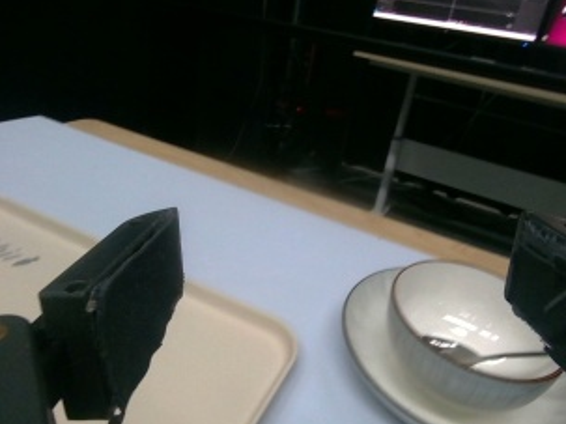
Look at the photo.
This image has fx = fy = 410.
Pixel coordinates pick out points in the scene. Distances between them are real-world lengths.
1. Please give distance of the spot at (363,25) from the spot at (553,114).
0.94 m
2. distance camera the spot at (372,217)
0.58 m
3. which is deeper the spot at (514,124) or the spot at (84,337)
the spot at (514,124)
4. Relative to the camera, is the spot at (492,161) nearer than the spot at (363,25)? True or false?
true
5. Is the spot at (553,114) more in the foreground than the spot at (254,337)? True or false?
false
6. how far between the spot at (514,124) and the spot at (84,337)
1.87 m
